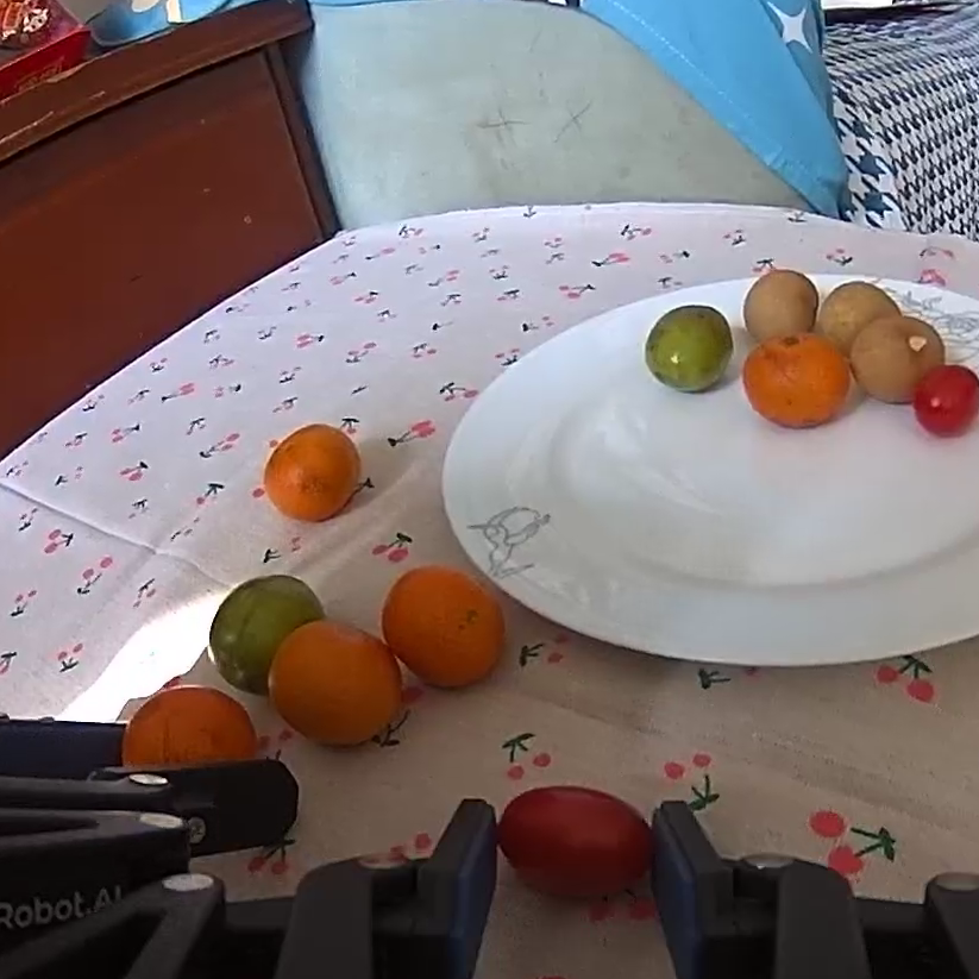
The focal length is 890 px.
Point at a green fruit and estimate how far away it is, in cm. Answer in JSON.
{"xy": [689, 349], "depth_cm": 27.3}
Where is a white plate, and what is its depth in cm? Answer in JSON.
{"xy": [642, 515], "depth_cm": 24.1}
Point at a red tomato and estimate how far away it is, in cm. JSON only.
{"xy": [577, 842], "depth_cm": 14.1}
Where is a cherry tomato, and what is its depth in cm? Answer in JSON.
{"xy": [947, 402], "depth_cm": 23.2}
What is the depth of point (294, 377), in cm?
37.0
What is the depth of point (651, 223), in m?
0.416
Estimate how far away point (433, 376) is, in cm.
34.4
